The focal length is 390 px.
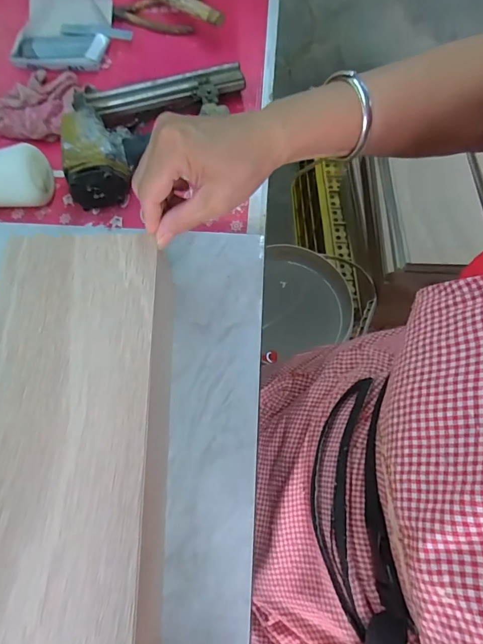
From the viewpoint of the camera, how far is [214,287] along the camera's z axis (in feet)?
1.30

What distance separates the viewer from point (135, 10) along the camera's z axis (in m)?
0.57

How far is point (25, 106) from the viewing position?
48.1 centimetres

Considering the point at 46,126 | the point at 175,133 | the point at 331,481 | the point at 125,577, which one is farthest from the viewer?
the point at 46,126

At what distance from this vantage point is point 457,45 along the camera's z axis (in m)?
0.28

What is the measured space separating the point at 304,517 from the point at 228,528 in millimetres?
77

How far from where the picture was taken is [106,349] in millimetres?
276

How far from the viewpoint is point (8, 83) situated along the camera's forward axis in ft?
1.73

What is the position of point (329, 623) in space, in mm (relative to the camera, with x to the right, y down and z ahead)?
(71, 244, 324)

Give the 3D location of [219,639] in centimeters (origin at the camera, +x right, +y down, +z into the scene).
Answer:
(-1.7, 23.5, 29.4)

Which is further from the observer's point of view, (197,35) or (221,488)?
(197,35)

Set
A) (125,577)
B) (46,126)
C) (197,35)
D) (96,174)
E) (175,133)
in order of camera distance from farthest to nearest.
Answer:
(197,35) > (46,126) > (96,174) > (175,133) > (125,577)

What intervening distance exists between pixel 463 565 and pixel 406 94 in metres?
0.29

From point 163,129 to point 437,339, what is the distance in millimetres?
215

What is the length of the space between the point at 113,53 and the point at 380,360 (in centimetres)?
55.4

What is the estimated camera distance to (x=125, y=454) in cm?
25.3

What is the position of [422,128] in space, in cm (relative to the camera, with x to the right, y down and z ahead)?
(13.8, -14.8, 29.8)

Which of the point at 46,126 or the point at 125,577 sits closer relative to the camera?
the point at 125,577

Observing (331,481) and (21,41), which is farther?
(21,41)

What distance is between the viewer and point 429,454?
0.632 feet

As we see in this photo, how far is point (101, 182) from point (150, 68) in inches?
10.44

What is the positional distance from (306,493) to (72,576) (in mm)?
204

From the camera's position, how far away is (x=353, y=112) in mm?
290
